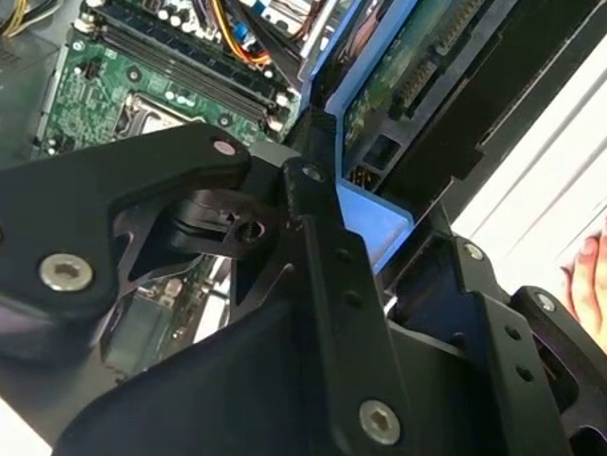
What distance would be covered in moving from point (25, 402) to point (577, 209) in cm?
47.2

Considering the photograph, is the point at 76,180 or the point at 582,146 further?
the point at 582,146

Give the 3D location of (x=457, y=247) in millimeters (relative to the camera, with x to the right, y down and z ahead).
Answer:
(37, 5, 124)

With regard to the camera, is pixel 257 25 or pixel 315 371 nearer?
pixel 315 371

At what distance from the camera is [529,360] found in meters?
0.089

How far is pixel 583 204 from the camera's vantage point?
1.462ft

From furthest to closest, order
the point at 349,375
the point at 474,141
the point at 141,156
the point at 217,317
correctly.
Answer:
the point at 217,317 > the point at 474,141 > the point at 141,156 > the point at 349,375

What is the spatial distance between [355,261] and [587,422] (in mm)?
57

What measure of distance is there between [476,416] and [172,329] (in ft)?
1.311

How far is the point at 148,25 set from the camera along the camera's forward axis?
369mm

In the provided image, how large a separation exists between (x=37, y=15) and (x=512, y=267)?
445 millimetres

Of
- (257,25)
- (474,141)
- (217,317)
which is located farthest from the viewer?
(217,317)

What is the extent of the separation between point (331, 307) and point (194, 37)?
0.333 metres

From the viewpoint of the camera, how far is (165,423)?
0.208ft

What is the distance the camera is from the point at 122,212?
8.7 cm

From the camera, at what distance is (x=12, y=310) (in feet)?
0.212

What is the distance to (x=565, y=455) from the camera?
2.98 inches

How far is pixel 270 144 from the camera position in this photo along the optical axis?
0.418 feet

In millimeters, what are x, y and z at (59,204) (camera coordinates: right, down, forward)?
(-36, -4, 79)

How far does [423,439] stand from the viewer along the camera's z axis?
0.076 m

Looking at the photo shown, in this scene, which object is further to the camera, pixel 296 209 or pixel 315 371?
pixel 296 209

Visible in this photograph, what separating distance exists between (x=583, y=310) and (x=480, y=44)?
43.8cm

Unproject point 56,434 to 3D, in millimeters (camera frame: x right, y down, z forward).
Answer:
(-29, 24, 65)
